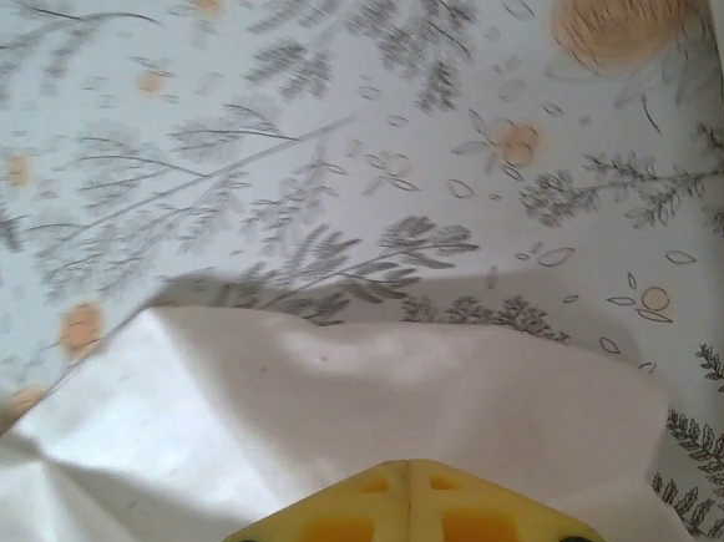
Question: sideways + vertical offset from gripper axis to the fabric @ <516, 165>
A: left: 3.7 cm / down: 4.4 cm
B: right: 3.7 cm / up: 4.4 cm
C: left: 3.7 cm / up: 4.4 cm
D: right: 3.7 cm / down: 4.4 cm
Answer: B: right: 3.7 cm / up: 4.4 cm

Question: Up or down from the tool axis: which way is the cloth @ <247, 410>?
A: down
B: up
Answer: A: down

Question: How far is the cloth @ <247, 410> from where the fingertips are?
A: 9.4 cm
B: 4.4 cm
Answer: A: 9.4 cm

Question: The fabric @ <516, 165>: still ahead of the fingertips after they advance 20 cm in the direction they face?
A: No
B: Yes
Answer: A: No

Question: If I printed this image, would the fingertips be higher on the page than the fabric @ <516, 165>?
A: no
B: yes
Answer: A: no

